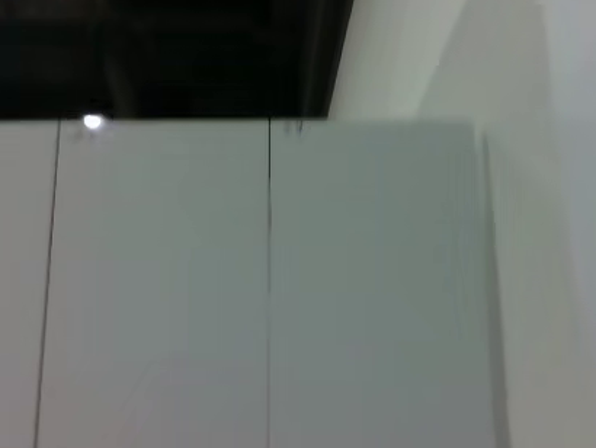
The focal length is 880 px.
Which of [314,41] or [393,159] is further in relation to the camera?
[314,41]

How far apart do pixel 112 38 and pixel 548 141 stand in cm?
327.8

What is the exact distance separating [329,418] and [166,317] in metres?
0.306

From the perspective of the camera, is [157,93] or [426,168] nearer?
[426,168]

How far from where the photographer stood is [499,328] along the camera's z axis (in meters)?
1.382

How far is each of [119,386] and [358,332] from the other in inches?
15.00

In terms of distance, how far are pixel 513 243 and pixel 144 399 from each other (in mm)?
617

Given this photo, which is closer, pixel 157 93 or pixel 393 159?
pixel 393 159

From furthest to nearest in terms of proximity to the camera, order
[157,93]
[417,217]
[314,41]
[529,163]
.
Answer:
1. [157,93]
2. [314,41]
3. [417,217]
4. [529,163]

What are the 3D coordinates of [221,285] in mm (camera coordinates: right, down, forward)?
(-123, 100, 1434)

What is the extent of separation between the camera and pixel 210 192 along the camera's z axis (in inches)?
58.39

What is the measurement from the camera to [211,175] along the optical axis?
58.78 inches

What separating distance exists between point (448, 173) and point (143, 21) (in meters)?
2.847

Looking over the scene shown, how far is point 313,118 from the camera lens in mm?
3421

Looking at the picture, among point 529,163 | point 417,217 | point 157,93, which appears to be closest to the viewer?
point 529,163

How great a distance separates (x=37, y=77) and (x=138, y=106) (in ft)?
1.644

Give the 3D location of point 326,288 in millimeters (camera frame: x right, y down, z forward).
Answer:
(46, 105, 1424)

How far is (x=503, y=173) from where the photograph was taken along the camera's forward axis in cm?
135.5

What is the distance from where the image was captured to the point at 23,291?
1443 millimetres

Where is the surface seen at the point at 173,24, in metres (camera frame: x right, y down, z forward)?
(-0.554, -0.897, 4.027)

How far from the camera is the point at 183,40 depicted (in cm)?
409.4

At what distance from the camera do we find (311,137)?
1.504 meters

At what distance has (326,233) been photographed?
145.2 centimetres
